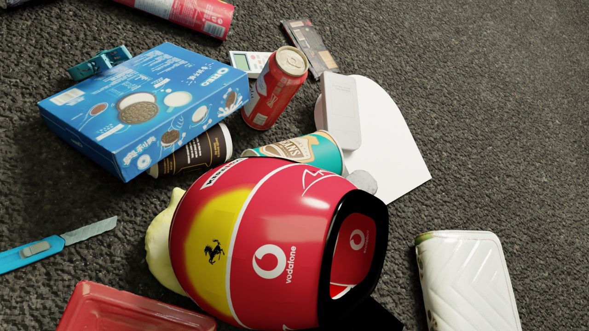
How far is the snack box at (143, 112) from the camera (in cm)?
62.6
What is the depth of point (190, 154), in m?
0.62
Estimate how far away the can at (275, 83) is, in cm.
71.0
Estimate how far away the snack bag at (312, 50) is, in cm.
89.7
